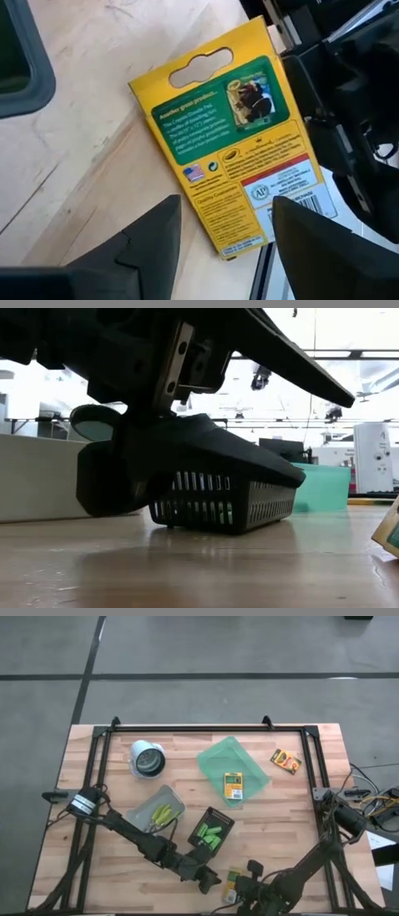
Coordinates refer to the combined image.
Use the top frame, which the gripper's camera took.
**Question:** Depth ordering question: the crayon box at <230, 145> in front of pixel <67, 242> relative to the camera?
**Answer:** no

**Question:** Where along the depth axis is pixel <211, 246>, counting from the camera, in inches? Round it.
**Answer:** 7 inches

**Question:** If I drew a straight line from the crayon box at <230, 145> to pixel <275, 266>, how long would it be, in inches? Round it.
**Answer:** 5 inches

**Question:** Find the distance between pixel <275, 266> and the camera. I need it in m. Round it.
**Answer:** 0.23 metres

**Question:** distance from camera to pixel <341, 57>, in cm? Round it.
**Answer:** 15 centimetres

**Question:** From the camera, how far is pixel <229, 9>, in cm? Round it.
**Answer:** 24 centimetres

